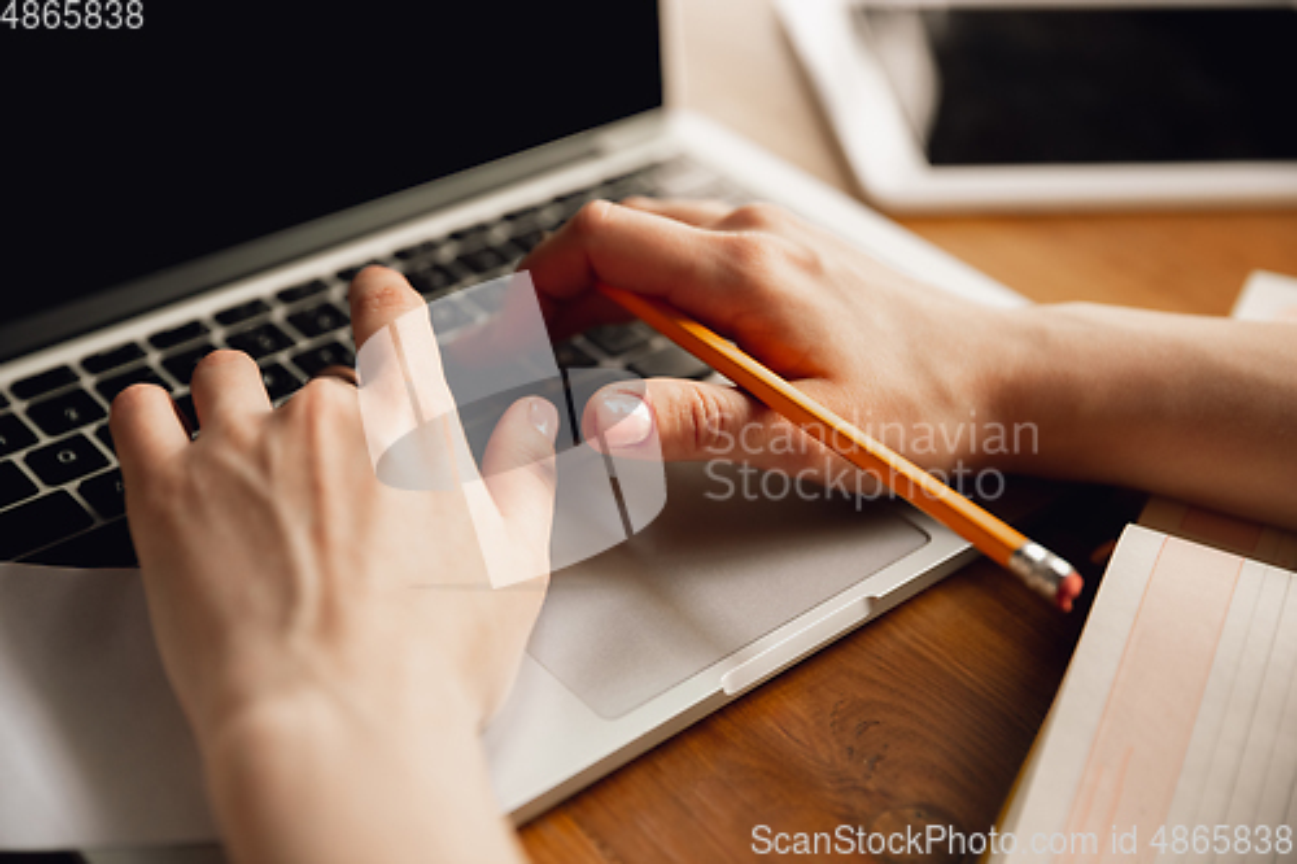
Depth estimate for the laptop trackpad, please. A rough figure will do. Around 0.34m.
